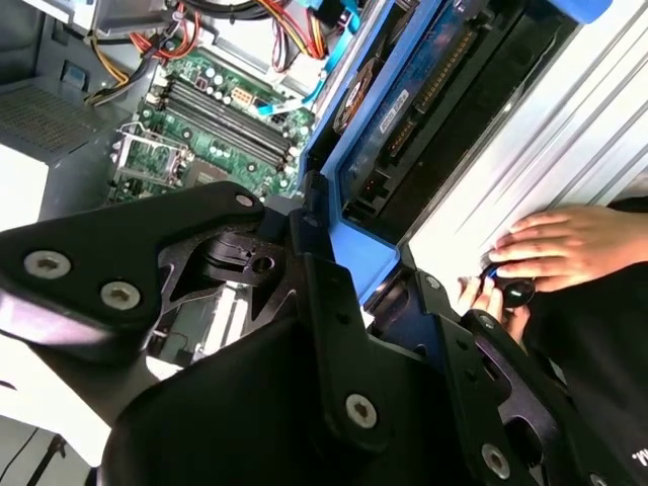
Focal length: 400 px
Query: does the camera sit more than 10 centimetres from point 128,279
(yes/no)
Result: no
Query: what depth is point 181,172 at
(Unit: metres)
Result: 0.444 metres
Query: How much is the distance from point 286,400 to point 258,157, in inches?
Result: 15.3 inches
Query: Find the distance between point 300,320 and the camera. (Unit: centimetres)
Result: 8.5 centimetres
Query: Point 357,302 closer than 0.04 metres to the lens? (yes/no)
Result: no
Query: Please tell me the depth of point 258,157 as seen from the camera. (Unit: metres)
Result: 0.433 metres
